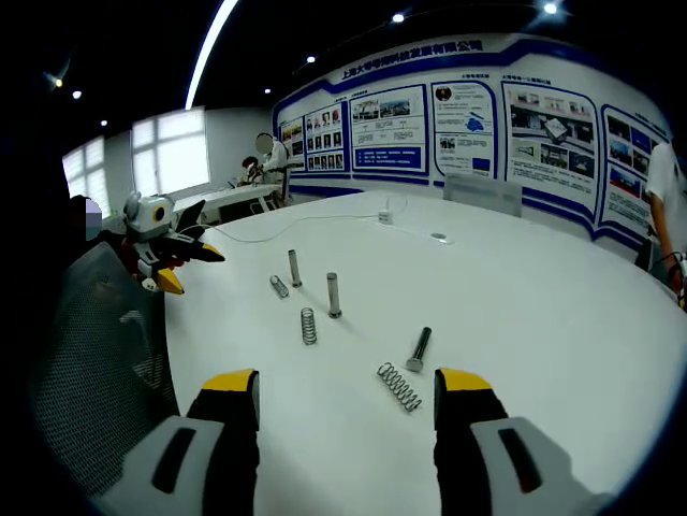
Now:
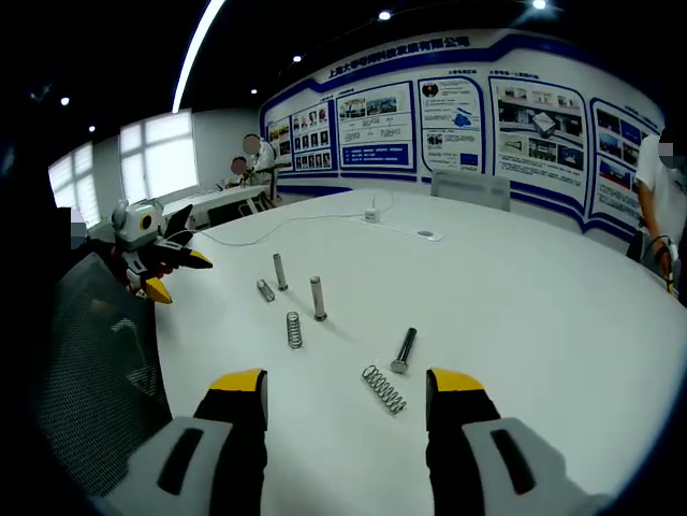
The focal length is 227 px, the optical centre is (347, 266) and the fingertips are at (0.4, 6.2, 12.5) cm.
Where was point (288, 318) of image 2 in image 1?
[302, 314]
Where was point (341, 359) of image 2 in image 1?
[355, 356]
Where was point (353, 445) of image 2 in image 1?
[366, 443]
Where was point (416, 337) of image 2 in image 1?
[431, 336]
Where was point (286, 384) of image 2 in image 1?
[297, 380]
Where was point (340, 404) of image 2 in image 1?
[354, 401]
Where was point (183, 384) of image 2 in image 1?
[189, 378]
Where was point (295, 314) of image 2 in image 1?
[310, 310]
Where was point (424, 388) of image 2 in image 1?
[433, 387]
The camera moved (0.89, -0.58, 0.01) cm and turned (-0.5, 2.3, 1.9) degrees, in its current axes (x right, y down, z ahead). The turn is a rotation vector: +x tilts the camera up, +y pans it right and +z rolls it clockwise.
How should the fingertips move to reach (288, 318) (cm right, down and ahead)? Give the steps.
Match in image 1: (302, 314)
Lens distortion: small
Without the rotation = (302, 314) rotated by (0.5, -2.3, -1.9) degrees = (294, 314)
Parallax in x = 294 - 288 = 6 px, too small to triangulate
Estimated depth: about 26.5 cm
Right of the camera: about -7.3 cm
Down from the camera: about 6.4 cm
Offset = (right, down, depth) - fingertips = (-7.3, 6.4, 26.5) - (0.4, 6.2, 12.5) = (-7.7, 0.2, 14.0) cm
Between the fingers? no
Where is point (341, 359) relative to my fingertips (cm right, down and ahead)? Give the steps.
Match in image 1: (355, 356)
Lens distortion: small
Without the rotation = (355, 356) rotated by (0.5, -2.3, -1.9) degrees = (349, 353)
Parallax in x = 349 - 341 = 8 px, too small to triangulate
Estimated depth: about 21.9 cm
Right of the camera: about -0.6 cm
Down from the camera: about 9.6 cm
Offset = (right, down, depth) - fingertips = (-0.6, 9.6, 21.9) - (0.4, 6.2, 12.5) = (-1.0, 3.4, 9.4) cm
Between the fingers? no
